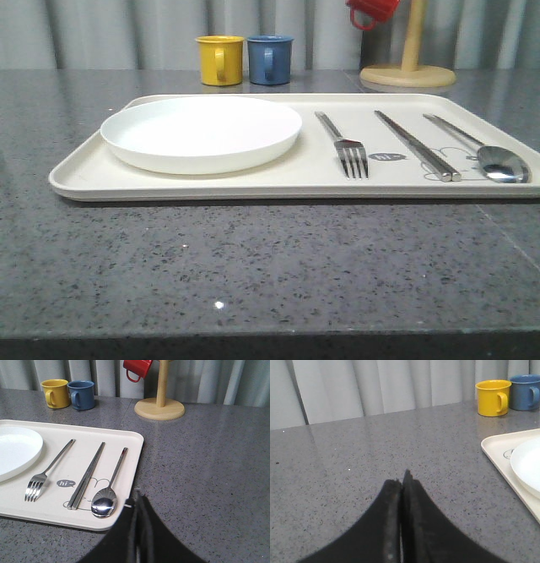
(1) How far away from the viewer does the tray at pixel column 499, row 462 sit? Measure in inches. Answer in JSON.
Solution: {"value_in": 16.5}
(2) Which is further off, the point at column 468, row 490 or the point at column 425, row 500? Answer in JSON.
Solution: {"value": "point at column 468, row 490"}
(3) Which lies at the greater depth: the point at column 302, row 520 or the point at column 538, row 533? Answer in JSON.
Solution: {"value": "point at column 302, row 520"}
